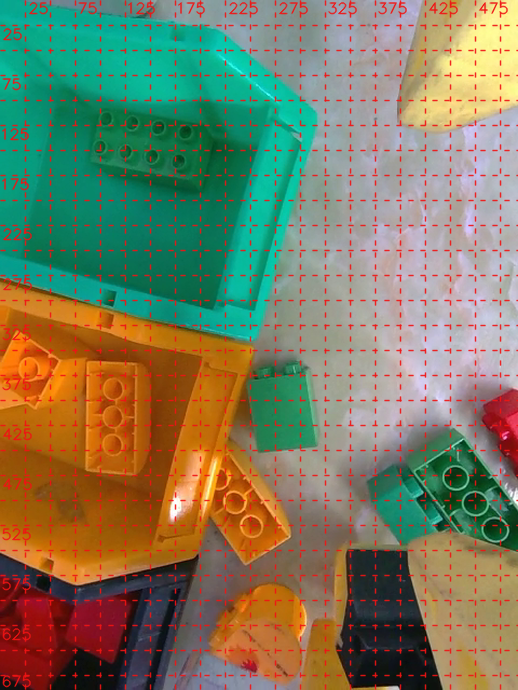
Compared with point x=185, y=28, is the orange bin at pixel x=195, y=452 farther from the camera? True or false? True.
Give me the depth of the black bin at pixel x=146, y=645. Approx. 0.226 m.
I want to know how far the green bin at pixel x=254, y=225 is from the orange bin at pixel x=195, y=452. Approx. 0.117 m.
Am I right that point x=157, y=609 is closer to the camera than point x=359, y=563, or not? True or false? False.
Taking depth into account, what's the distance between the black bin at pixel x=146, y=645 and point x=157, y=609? Approx. 0.022 m.
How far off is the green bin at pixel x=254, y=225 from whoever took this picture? Approx. 0.205 m.
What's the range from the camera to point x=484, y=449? Approx. 0.229 m.
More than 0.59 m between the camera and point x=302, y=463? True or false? False.
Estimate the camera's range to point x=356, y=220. Approx. 0.237 m.
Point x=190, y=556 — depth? Approx. 0.223 m.
